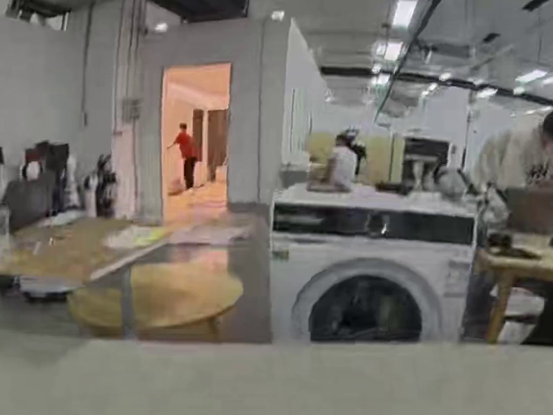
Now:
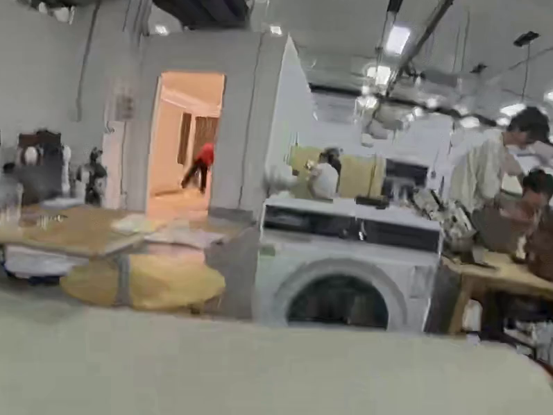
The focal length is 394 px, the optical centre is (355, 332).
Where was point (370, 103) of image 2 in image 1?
[383, 82]
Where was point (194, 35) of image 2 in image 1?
[194, 29]
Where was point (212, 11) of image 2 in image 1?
[210, 2]
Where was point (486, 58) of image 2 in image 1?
[496, 26]
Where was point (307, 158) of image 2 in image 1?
[323, 143]
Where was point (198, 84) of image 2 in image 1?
[204, 78]
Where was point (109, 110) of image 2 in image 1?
[115, 114]
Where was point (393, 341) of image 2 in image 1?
[429, 354]
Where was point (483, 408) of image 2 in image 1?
out of view
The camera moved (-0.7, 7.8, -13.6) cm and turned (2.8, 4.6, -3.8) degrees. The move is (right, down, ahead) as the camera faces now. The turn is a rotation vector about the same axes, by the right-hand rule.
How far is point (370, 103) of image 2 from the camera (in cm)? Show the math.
Match in image 1: (383, 82)
Lens distortion: too large to triangulate
Estimated depth ≈ 693.8 cm
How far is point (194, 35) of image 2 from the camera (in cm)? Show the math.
Match in image 1: (194, 29)
Lens distortion: too large to triangulate
Estimated depth ≈ 464.8 cm
